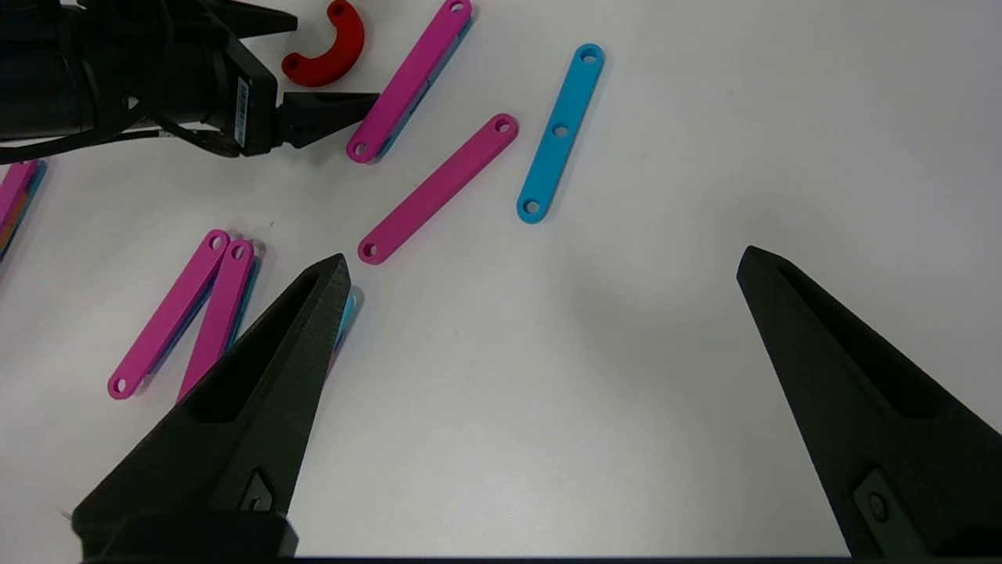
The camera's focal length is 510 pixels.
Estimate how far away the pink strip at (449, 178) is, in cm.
31.6
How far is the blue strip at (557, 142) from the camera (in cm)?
31.8
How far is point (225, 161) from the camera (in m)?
0.363
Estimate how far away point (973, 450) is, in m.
0.070
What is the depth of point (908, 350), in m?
0.250
